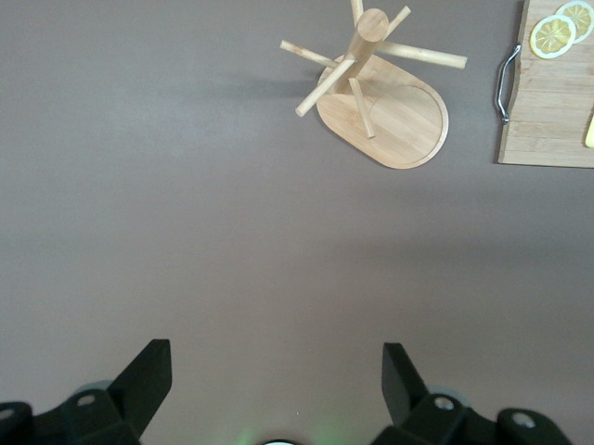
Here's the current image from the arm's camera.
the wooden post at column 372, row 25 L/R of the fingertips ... Right.
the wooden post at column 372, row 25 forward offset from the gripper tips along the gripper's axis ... 5.2 inches.
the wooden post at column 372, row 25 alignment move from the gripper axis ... 2.6 inches right, then 8.2 inches up.
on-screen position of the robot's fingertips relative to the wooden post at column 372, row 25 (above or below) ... Below.
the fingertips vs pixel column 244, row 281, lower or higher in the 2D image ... Lower.
